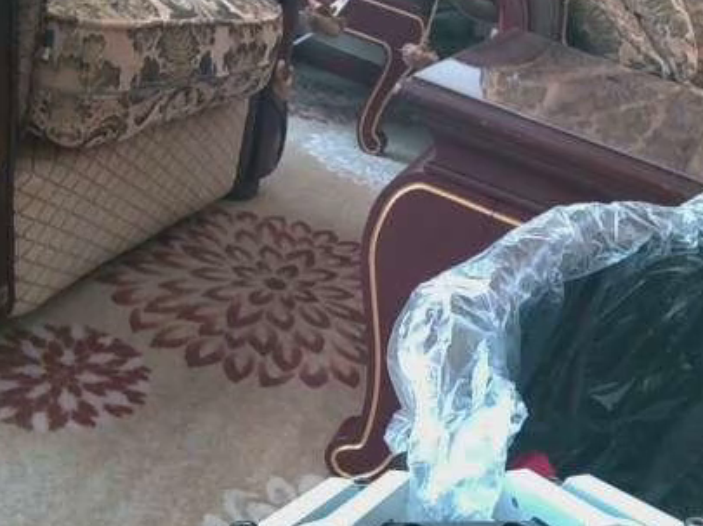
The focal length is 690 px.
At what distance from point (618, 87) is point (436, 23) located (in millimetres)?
929

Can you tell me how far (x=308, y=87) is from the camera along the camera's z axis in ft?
7.973

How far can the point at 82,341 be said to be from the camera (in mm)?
979

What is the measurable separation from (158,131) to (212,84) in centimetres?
11.4

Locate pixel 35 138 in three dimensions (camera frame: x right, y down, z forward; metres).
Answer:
(-0.360, -0.142, 0.827)

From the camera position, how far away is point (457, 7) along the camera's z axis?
172.1cm

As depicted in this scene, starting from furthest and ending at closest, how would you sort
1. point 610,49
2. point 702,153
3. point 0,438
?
point 610,49 > point 0,438 > point 702,153

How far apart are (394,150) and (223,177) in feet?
2.733

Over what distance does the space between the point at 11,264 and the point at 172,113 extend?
284mm

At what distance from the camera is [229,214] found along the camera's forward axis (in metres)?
1.429

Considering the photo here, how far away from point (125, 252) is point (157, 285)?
0.100 m

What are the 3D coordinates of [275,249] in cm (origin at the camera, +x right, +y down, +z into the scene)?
(-14.5, -2.5, 135.6)

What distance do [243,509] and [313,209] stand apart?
0.880 m

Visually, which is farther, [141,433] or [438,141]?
[141,433]

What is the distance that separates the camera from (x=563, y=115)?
2.170 feet

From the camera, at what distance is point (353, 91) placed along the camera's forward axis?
8.501 ft

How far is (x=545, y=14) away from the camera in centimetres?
164.3

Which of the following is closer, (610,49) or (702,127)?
(702,127)

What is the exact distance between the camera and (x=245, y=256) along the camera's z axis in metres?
1.299

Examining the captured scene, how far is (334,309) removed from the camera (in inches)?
47.87

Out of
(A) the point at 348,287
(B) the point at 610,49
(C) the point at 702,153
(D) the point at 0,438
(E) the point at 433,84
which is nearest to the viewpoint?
(E) the point at 433,84

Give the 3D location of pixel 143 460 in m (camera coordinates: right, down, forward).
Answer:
(-0.245, 0.235, 0.818)

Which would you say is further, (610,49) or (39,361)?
(610,49)
